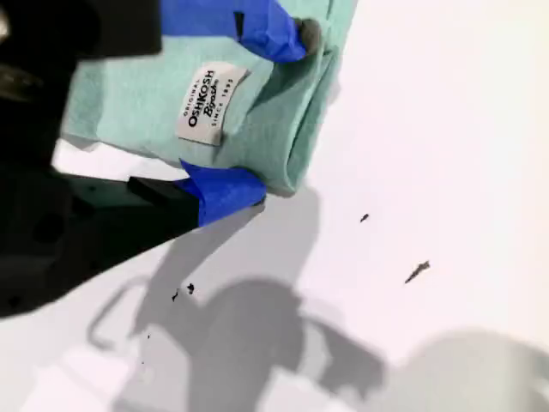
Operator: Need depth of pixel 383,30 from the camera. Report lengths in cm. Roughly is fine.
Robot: approx. 9 centimetres
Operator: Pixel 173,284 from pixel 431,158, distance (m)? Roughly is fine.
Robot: approx. 0.08 metres
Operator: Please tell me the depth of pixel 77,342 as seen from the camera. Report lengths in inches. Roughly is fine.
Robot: approx. 5 inches
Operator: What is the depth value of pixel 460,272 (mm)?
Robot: approx. 71 millimetres
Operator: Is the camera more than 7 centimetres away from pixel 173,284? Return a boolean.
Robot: true
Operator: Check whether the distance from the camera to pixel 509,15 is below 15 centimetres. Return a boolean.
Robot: true
